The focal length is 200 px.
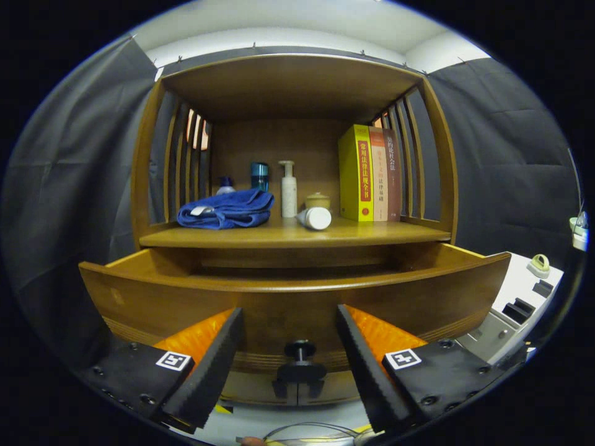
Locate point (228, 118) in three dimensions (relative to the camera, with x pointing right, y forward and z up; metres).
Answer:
(-0.239, 0.599, 0.426)

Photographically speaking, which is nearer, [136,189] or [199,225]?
[136,189]

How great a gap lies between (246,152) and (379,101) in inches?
18.73

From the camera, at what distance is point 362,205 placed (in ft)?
1.668

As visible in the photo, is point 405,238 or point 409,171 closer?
point 405,238

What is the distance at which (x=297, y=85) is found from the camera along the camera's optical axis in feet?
1.354

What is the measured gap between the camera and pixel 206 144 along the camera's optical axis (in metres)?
0.617

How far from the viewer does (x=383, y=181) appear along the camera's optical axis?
504 mm

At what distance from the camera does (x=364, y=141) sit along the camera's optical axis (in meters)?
0.484

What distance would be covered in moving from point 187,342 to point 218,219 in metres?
0.355

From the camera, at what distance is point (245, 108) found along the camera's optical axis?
1.772 feet

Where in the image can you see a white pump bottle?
(288, 191)

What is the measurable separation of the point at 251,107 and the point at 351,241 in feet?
1.815

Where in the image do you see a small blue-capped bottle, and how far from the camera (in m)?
(225,184), 0.600 m

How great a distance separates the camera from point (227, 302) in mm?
156

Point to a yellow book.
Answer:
(356, 173)

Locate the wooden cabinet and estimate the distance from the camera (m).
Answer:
(293, 87), 0.420 m

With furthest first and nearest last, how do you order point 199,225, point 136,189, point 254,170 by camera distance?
1. point 254,170
2. point 199,225
3. point 136,189

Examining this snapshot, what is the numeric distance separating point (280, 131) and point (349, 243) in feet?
1.764

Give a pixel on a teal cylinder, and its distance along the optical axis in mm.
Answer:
[260, 176], 601 mm

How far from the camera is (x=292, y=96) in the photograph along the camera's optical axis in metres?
0.481

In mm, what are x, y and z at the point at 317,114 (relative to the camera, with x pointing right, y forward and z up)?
(69, 605, 430)

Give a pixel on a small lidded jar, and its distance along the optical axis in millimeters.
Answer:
(318, 201), 537 millimeters
